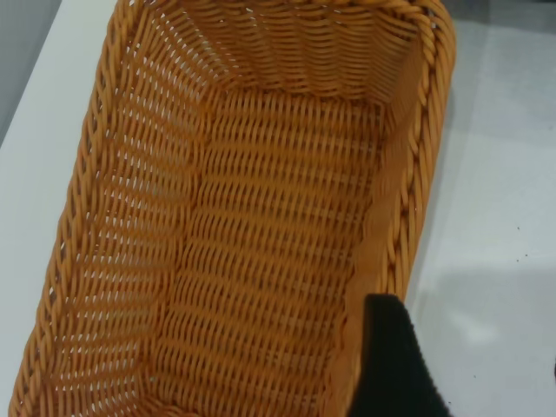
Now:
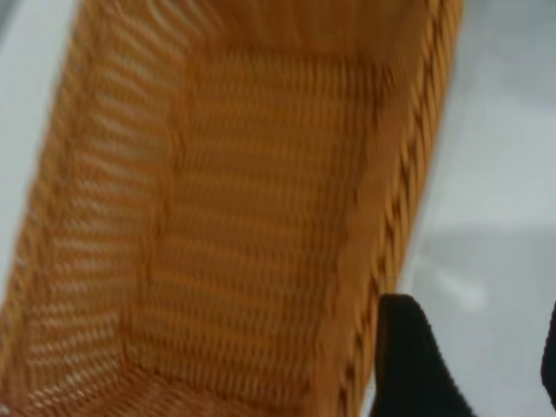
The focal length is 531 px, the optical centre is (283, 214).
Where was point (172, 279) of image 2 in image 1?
[189, 310]
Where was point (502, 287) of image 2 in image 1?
[507, 323]
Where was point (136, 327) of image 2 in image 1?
[155, 357]
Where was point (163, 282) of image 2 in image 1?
[181, 314]
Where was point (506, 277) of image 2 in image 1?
[511, 313]
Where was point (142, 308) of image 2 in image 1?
[160, 339]
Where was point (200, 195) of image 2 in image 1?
[215, 229]
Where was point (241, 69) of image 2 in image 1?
[254, 111]
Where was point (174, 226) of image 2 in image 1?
[191, 259]
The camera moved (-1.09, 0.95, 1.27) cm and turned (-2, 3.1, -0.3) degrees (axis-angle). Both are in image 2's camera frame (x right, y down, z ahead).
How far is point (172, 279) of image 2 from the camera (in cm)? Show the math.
In image 1: (189, 310)
Lens distortion: small
With the camera's turn undone = (189, 310) rotated by (2, -3.1, 0.3) degrees = (159, 291)
Parallax in x = 159 - 172 = -13 px
Pixels from centre = 159 - 283 = -124 px
Depth = (focal length × move right - pixels from centre × move ahead) / parallax = (531 × (-1.09) - (-124) × 1.27) / (-13) = (-578.79 - (-157.48)) / (-13) = -421.31 / (-13) = 32.4 cm
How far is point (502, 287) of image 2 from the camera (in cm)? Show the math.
In image 1: (507, 323)
Lens distortion: small
With the camera's turn undone = (507, 323) rotated by (2, -3.1, 0.3) degrees = (472, 303)
Parallax in x = 472 - 502 = -30 px
Pixels from centre = 472 - 283 = 189 px
Depth = (focal length × move right - pixels from centre × move ahead) / parallax = (531 × (-1.09) - 189 × 1.27) / (-30) = (-578.79 - 240.03) / (-30) = -818.82 / (-30) = 27.3 cm
